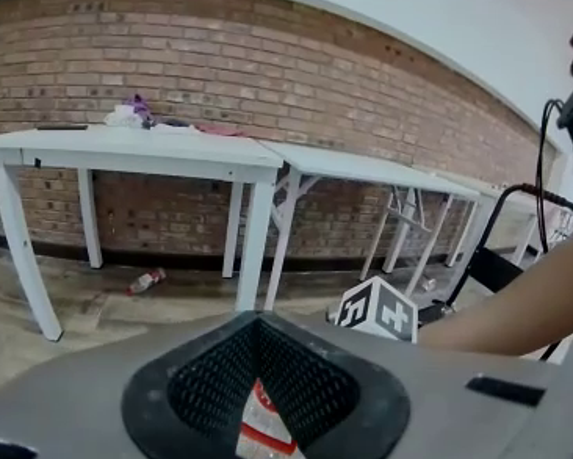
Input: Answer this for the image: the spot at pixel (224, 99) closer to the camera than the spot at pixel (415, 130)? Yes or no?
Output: Yes
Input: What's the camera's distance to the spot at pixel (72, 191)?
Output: It's about 0.881 m away.
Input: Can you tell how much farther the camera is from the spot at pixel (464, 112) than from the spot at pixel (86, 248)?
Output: by 0.310 m
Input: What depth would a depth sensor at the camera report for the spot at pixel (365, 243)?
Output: It's roughly 1.530 m from the lens.
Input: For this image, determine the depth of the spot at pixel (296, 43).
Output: Its depth is about 0.890 m.
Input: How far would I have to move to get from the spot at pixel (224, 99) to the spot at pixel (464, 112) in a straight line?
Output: 1.575 m
